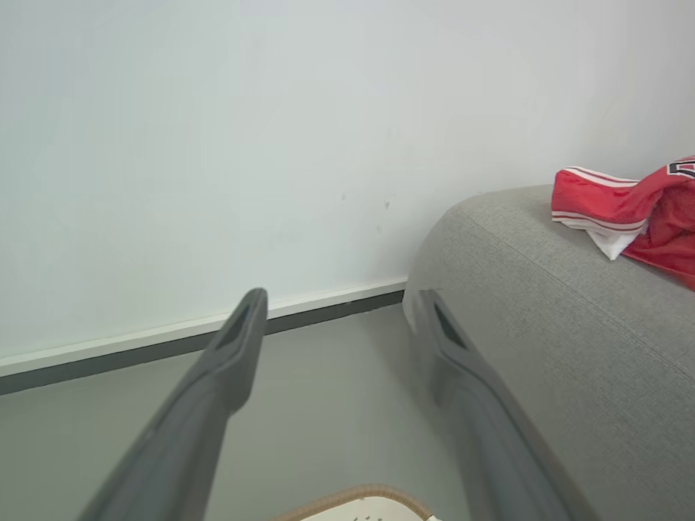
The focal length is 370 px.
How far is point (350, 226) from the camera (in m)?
0.654
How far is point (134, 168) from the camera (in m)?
0.448
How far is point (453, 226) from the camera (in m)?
0.530
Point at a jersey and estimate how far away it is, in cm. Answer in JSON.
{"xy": [669, 218], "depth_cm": 37.8}
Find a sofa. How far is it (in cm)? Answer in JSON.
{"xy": [610, 362], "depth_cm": 36.6}
